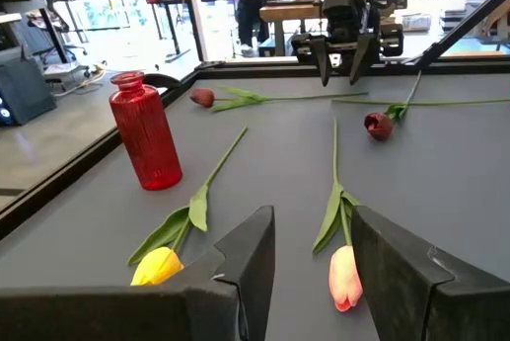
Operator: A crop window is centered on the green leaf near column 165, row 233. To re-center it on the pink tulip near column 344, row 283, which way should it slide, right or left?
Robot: right
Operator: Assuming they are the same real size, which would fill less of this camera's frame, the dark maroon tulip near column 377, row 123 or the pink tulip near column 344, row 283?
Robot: the dark maroon tulip
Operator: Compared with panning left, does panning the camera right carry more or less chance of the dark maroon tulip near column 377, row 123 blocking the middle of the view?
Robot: more
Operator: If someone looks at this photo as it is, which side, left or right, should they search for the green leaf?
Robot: left
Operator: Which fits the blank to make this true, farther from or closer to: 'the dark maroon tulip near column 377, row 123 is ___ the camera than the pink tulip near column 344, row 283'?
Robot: farther from
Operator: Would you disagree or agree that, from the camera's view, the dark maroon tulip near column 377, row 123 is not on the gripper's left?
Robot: agree
